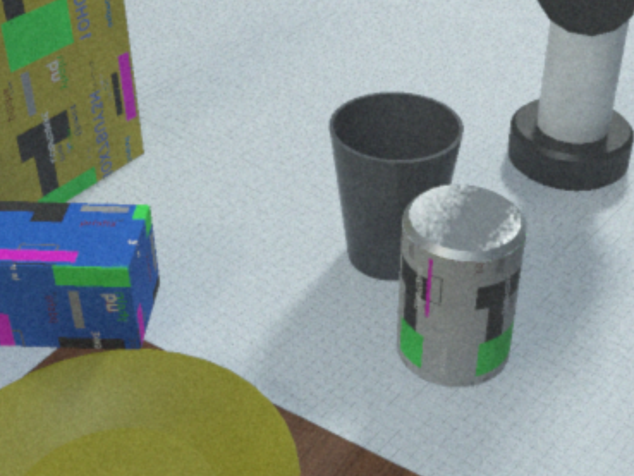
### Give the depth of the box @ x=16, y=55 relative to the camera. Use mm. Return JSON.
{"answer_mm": 689}

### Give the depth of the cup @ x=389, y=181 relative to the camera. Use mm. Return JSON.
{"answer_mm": 638}

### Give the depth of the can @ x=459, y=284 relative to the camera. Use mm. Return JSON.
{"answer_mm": 567}

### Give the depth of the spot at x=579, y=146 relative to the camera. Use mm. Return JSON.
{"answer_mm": 778}

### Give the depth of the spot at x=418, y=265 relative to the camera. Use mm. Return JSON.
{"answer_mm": 576}

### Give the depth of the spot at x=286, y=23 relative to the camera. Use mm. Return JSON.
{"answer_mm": 1036}

